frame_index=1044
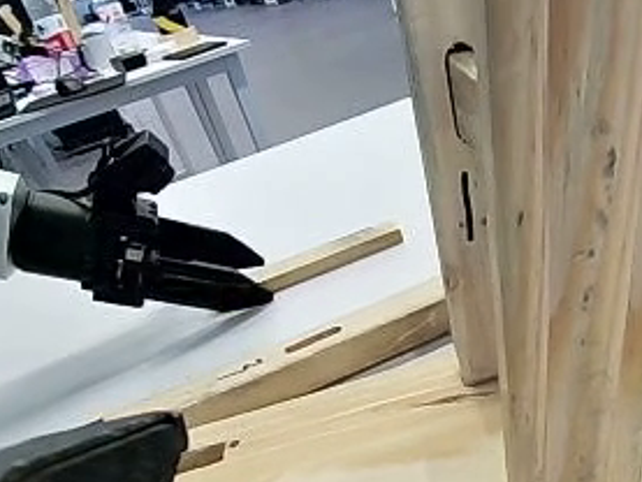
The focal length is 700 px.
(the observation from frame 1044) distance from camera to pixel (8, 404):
47.5 cm.
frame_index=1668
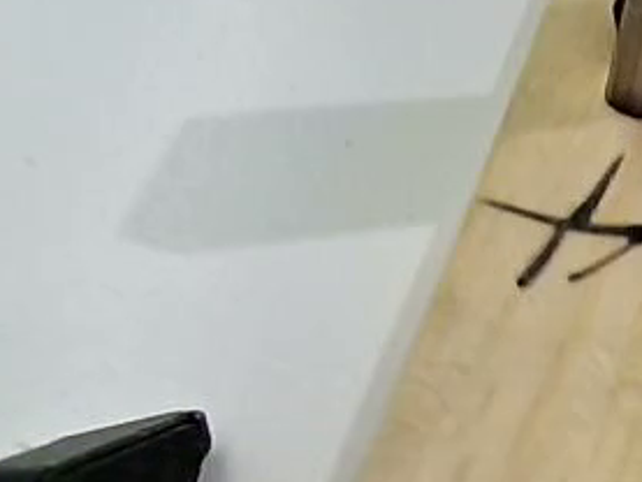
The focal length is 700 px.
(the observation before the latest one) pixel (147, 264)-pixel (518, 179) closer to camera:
Pixel (518, 179).
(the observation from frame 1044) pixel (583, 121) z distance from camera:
12.2 cm.
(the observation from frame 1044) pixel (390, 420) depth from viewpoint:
25.9 cm.
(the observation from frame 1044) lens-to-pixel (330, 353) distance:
34.5 cm.
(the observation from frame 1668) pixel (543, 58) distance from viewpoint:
12.0 cm.
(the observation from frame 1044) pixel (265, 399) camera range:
34.6 cm.
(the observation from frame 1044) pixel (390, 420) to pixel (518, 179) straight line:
15.3 cm.
